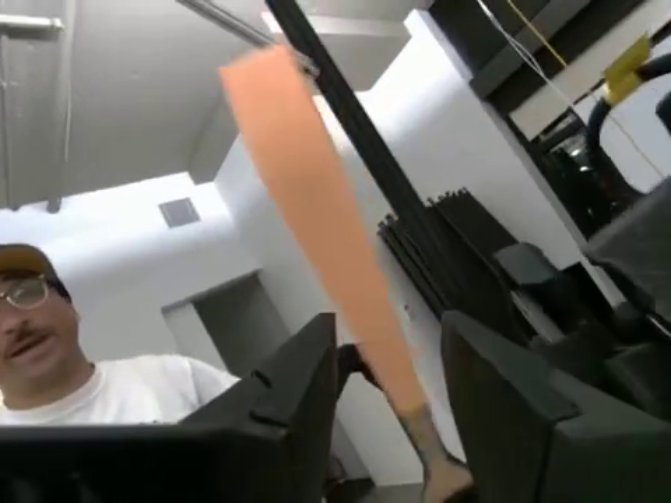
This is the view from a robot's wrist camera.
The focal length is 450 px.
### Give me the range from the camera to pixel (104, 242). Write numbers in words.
twelve feet

